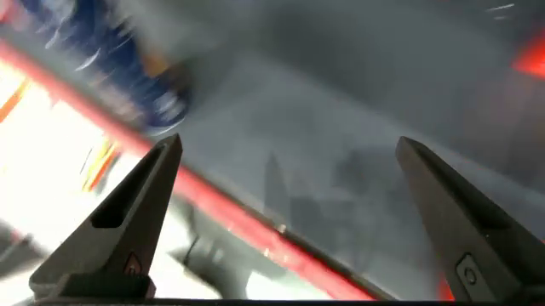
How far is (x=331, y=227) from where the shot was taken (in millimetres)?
253

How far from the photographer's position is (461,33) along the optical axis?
0.326 meters

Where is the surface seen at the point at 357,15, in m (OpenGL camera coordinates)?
(0.107, 0.171, -0.344)

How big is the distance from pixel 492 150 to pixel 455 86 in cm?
7.8

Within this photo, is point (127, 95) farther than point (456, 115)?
No

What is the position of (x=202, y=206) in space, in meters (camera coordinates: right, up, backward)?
(-0.067, -0.053, -0.271)

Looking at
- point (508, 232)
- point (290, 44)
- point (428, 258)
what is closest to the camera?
point (508, 232)

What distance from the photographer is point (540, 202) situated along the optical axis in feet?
0.834

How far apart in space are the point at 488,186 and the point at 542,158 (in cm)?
6.4

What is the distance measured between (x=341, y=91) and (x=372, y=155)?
8.0 cm

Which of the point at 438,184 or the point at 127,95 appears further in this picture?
the point at 127,95

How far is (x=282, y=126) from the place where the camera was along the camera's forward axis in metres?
0.294

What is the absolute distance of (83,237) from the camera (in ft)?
0.235

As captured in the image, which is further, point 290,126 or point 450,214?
point 290,126

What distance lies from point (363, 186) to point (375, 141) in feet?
0.165

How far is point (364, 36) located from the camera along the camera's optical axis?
0.332 metres

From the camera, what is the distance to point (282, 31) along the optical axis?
34.2 centimetres

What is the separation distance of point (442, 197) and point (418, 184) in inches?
0.63

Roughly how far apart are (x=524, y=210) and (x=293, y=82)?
0.253m

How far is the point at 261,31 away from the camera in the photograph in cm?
34.4

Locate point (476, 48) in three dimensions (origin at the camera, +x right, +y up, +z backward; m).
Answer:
(0.236, 0.121, -0.317)

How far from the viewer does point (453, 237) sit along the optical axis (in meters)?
0.086

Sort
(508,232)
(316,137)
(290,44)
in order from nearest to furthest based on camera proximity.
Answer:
(508,232) < (316,137) < (290,44)
